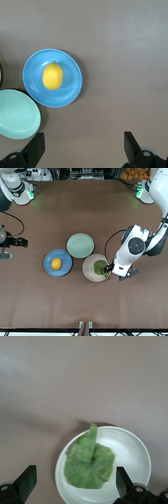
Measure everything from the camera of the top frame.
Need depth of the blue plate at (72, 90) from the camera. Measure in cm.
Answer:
Maybe 46.1 cm.
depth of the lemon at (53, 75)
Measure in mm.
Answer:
Looks like 410 mm.
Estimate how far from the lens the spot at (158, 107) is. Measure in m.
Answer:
Approximately 0.452 m.
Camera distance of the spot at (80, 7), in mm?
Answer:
Depth: 407 mm.
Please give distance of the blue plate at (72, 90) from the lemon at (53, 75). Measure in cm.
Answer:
Just about 8.8 cm.
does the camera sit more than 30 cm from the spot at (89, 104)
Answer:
Yep
